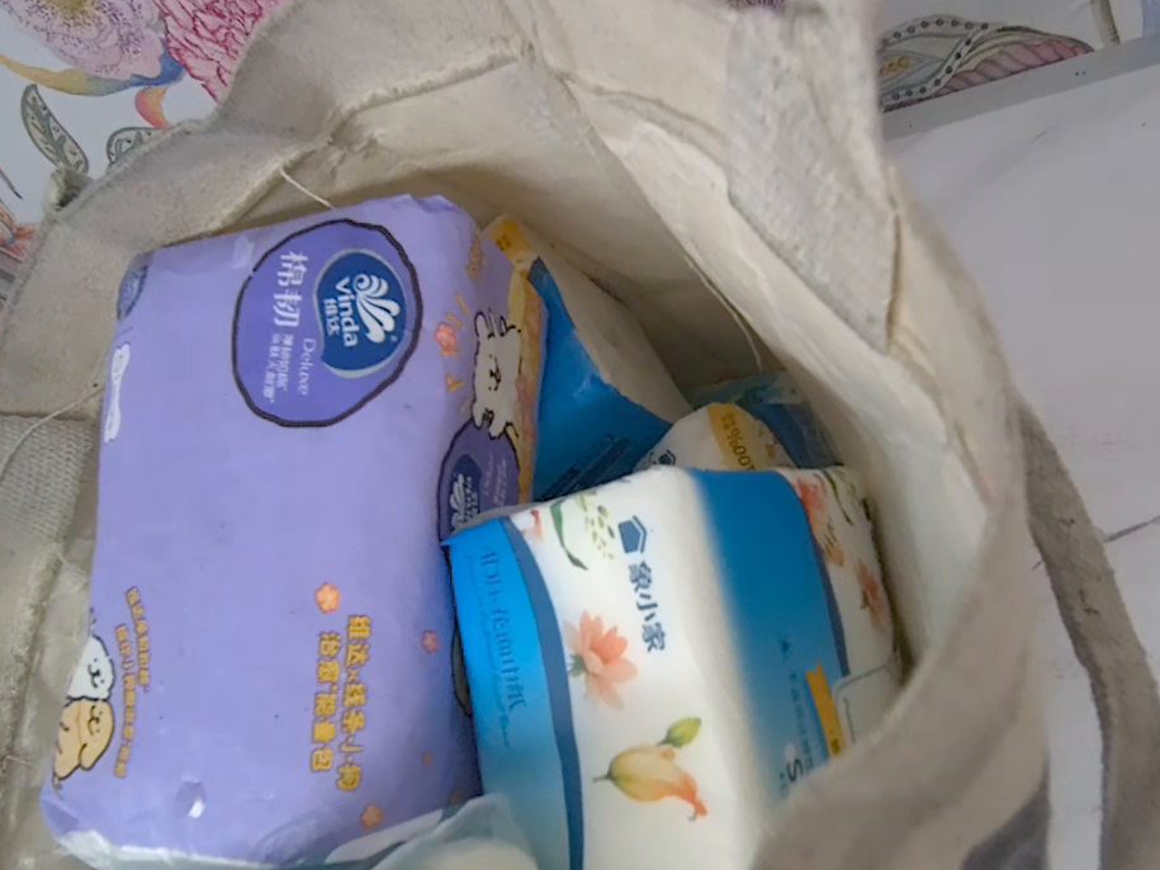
Moving the cream canvas bag at pixel (822, 209) away from the photo's centre by pulling: which side is the puller on, left or right?
Right.

If the photo were cut vertically halfway between the blue-white floral pack at pixel (663, 658) and the lilac pack at pixel (269, 552), would the blue-white floral pack at pixel (663, 658) be on the left or right piece?
Right.

After img = np.flipud(img), which side of the blue-white floral pack at pixel (663, 658) is the lilac pack at pixel (269, 552) on, right or left?
Left.

